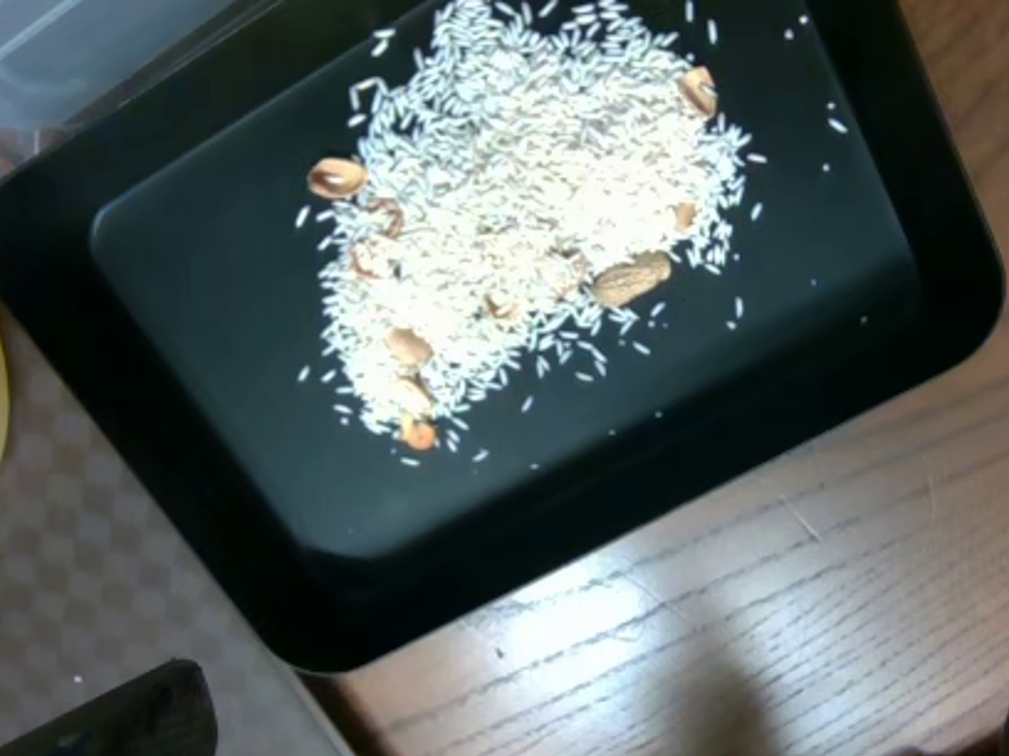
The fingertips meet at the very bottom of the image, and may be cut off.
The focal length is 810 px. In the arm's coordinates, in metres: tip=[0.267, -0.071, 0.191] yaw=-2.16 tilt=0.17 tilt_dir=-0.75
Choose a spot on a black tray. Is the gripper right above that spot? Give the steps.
Black tray: at (152, 268)
Going straight down, the gripper lands at: (586, 393)
Offset right in the picture: about -0.150 m
Offset up in the picture: about 0.045 m
Picture right, in the arm's axes = (cos(yaw), sin(yaw)) = (cos(-2.16), sin(-2.16)) = (-0.556, -0.831)
Picture up, in the arm's axes = (-sin(yaw), cos(yaw)) = (0.831, -0.556)
Move = offset right * picture right + offset up * picture up = -0.150 * (-0.556, -0.831) + 0.045 * (0.831, -0.556) = (0.121, 0.100) m
Goal = tip + move = (0.267, -0.071) + (0.121, 0.100) = (0.388, 0.029) m
Length of the move = sqrt(0.121^2 + 0.100^2) = 0.157 m
Lined up (within 0.02 m)? 0.157 >= 0.02, so no
